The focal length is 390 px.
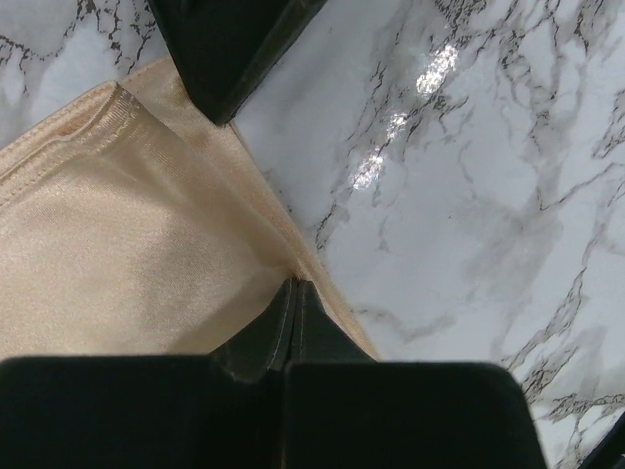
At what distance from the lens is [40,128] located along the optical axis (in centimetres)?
12.6

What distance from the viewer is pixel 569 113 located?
16.0 cm

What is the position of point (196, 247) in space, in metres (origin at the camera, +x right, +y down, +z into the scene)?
(-0.042, 0.005, 0.144)

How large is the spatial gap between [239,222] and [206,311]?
0.122 feet

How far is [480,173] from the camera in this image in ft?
0.520

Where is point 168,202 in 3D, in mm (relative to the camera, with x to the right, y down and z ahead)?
(-51, -11, 138)

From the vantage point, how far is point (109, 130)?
12.9cm

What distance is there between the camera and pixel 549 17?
0.149 meters

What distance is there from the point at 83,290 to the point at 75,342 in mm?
21

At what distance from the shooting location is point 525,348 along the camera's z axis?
18.4 cm

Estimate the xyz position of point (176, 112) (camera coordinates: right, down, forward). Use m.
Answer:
(-0.046, -0.041, 0.133)

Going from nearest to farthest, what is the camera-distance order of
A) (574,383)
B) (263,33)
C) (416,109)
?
(263,33)
(416,109)
(574,383)

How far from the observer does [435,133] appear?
0.152m

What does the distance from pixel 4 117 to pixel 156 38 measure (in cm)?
5.5

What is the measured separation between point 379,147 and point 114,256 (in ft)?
0.344

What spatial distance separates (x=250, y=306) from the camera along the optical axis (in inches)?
6.04

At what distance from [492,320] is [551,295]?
0.102ft

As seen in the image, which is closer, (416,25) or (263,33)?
(263,33)

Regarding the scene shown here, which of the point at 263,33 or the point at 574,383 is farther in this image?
the point at 574,383

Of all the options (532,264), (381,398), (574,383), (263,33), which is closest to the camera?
(381,398)

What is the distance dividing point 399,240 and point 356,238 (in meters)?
0.018

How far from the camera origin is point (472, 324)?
175mm
